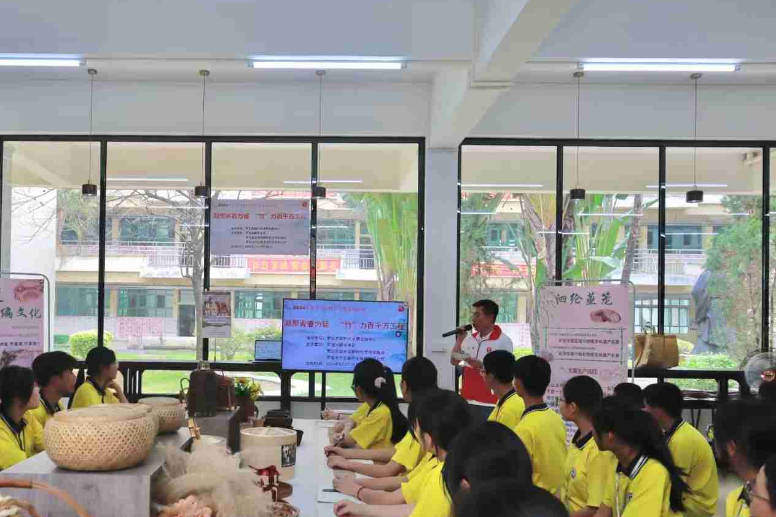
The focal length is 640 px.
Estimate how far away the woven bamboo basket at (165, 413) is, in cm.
202.9
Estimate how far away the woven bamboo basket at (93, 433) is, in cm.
137.0
